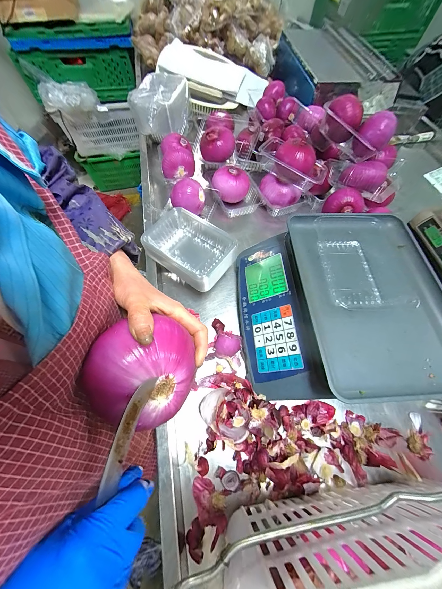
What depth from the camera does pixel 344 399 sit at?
26.8 centimetres

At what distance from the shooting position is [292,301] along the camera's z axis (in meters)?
0.369

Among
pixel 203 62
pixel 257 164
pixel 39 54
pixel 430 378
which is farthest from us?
pixel 39 54

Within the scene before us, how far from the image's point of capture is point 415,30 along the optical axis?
46.27 inches

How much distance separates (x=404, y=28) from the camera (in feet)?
3.647

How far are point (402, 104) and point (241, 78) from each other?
0.563 meters

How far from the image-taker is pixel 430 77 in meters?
1.182

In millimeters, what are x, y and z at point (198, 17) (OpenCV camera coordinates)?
(-86, -1065, 789)

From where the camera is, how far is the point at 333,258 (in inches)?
15.17

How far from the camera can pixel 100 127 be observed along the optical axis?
4.144 ft

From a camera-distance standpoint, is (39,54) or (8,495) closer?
(8,495)

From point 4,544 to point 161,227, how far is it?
465 mm

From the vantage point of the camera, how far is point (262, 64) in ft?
2.501

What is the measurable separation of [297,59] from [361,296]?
905 mm

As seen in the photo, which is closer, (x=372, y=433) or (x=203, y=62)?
(x=372, y=433)

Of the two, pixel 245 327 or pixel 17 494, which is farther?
pixel 245 327

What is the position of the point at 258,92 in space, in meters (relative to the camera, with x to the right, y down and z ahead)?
(0.118, -0.634, 0.645)

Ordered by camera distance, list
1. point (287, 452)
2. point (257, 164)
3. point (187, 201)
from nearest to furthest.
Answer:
point (287, 452) → point (187, 201) → point (257, 164)

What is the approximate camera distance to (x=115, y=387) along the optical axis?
0.545 feet

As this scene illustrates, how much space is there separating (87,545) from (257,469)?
274 mm

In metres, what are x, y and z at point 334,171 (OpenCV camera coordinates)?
(0.311, -0.339, 0.564)

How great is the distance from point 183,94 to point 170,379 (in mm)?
853

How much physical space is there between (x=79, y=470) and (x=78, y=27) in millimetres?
1713
